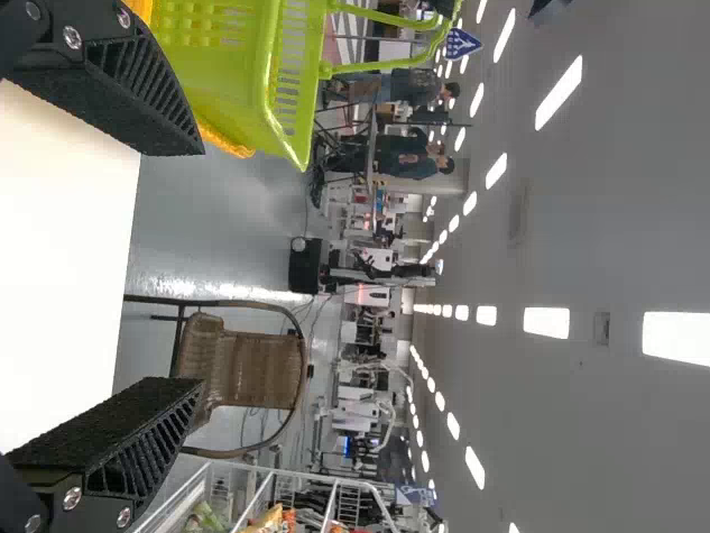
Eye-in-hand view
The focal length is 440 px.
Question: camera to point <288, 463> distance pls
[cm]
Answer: 549 centimetres.

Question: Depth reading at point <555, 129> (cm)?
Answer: 454 centimetres.

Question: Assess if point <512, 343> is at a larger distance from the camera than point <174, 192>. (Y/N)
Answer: Y.

